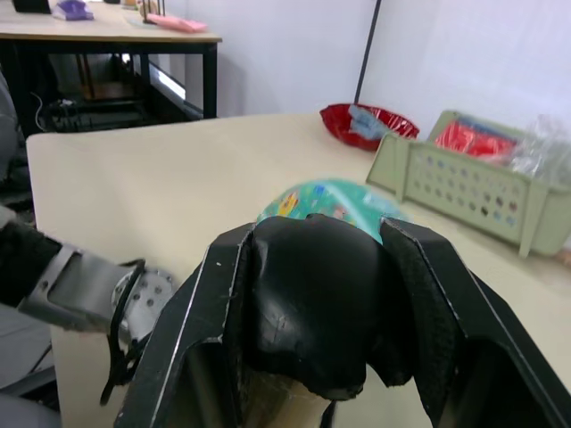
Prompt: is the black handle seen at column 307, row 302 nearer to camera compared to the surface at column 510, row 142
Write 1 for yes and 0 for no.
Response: 1

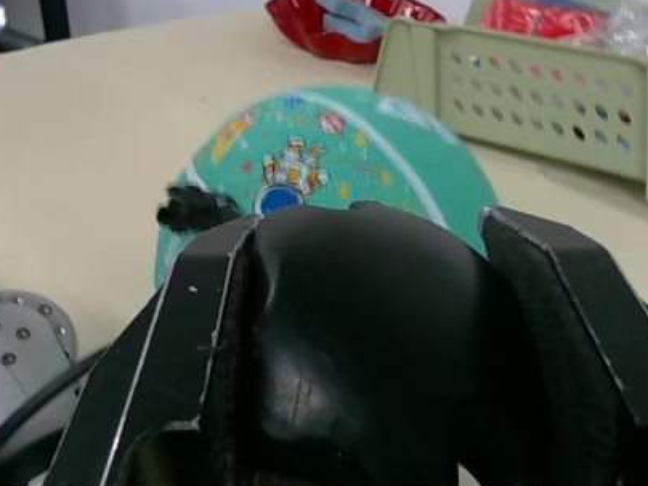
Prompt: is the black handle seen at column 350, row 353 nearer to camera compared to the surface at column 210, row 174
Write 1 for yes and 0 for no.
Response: 1

